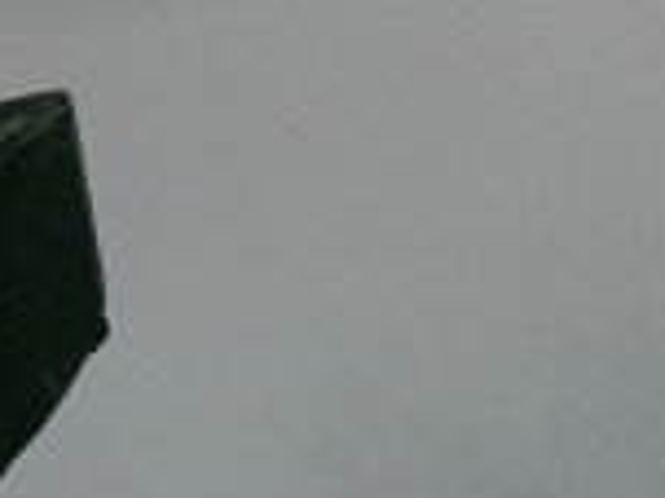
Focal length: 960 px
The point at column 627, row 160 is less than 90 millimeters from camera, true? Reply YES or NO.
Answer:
NO
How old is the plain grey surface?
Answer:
I can't tell its age from the photo.
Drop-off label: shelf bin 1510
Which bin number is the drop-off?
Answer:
Bin 1510
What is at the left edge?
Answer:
A dark, angular gripper finger, it seems
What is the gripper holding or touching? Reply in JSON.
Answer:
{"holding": null, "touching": null}
